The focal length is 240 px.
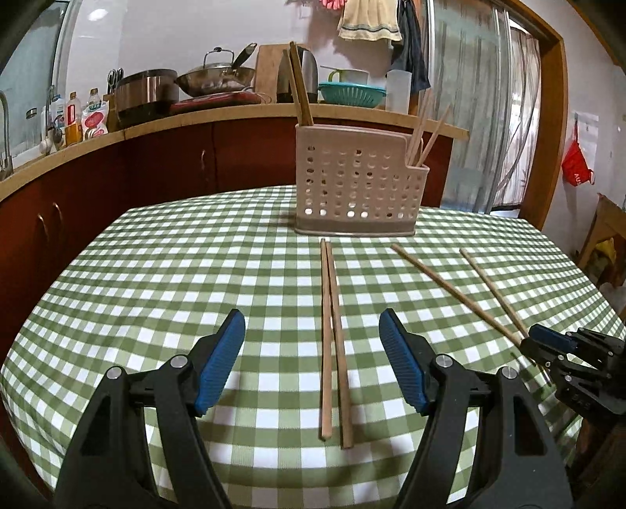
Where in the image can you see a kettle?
[305,74]

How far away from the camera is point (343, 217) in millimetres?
323

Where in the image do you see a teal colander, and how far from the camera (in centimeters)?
[352,93], 78.1 centimeters

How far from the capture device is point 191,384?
0.07 meters

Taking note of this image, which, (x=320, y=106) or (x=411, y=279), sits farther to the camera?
(x=320, y=106)

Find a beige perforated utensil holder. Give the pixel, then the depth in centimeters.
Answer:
(352,183), 29.9 centimeters

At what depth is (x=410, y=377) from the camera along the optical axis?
0.251ft

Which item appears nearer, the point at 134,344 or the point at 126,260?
the point at 134,344

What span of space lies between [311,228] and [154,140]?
25.96 inches

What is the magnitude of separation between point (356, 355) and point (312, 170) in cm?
22.2

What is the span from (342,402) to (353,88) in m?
0.97

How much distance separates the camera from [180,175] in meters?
0.67

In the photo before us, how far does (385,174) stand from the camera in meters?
0.29

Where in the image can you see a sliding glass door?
(488, 117)

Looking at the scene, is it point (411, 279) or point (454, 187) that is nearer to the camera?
point (411, 279)

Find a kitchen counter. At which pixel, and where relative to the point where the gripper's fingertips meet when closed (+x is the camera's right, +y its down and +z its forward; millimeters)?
[234,114], offset (-217, -421, 437)

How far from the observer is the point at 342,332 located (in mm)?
191

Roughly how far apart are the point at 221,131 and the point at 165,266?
0.51m

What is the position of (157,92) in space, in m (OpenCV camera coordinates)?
(-0.601, -0.623, 0.634)

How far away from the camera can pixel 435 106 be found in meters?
1.21

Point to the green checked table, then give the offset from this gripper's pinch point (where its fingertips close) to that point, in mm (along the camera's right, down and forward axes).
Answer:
(156,274), offset (-189, -9, 116)

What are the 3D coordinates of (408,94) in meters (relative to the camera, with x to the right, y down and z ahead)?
(0.406, -0.666, 0.801)

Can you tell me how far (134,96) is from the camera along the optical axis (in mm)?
576
